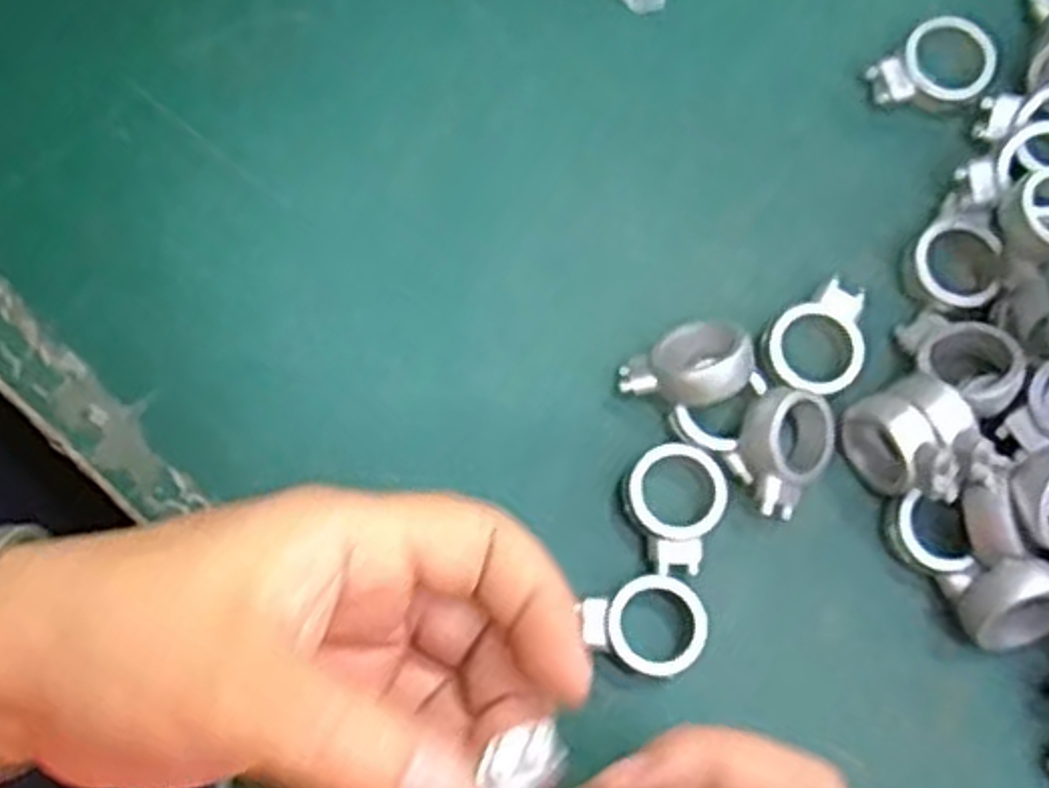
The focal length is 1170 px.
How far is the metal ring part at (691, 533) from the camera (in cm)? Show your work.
Opposite edges: (675, 442), (675, 574)
Physical size: about 3.5 cm
Size in the image = 574 - 442 = 132 px
Depth = focal length * physical size / size in the image = 1170 * 3.5 / 132 = 31.0 cm
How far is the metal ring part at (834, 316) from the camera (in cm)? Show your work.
Opposite edges: (832, 278), (832, 395)
Physical size: about 3.2 cm
Size in the image = 395 - 278 = 117 px
Depth = focal length * physical size / size in the image = 1170 * 3.2 / 117 = 32.0 cm
